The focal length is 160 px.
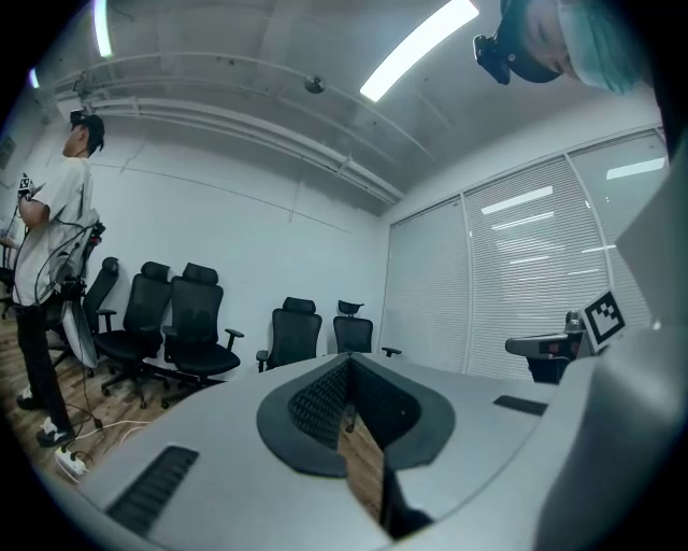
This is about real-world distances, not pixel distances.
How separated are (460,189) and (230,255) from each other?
2468 mm

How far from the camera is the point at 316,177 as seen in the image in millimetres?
2091

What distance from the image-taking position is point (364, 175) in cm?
183.2

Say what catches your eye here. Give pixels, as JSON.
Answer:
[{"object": "person", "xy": [49, 291]}]

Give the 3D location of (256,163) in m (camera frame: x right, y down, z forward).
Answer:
(-1.135, -1.417, 1.671)

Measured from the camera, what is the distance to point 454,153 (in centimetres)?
147.4

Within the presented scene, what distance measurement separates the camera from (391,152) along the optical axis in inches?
82.83

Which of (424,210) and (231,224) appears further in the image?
(424,210)

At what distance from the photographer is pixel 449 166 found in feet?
4.995

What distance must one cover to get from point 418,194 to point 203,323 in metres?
2.777

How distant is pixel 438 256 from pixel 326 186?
68.62 inches

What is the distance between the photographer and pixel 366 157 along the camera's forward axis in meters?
2.288

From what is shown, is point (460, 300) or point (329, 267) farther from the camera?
point (329, 267)

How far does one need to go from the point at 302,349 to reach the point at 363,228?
182.8 cm

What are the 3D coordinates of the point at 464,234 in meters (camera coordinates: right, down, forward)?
(1.117, -0.382, 1.309)

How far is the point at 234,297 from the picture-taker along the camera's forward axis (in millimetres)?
1457

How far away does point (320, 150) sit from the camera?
152.7 cm

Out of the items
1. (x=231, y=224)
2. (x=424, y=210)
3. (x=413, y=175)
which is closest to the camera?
(x=231, y=224)
